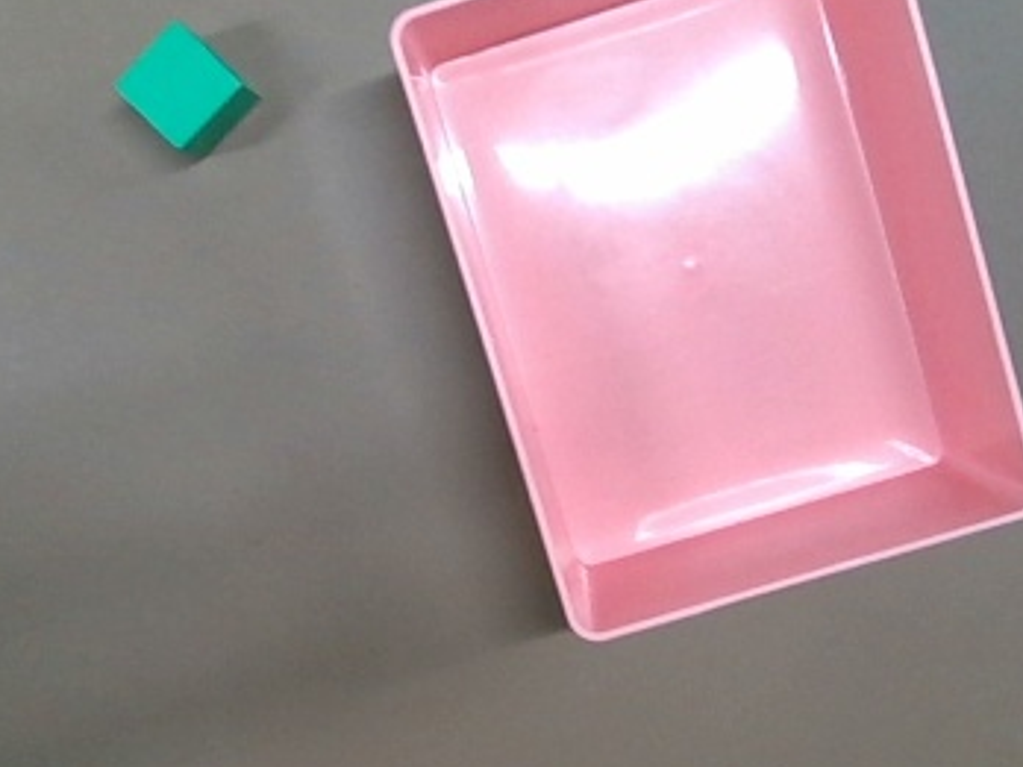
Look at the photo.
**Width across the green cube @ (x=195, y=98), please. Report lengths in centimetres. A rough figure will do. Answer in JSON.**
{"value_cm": 6}

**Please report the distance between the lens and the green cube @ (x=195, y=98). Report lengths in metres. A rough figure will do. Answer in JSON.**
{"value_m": 0.60}

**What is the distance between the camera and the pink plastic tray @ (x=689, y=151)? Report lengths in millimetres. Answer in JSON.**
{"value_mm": 635}

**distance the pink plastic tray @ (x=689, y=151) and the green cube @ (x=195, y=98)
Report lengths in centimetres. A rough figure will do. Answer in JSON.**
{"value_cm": 27}

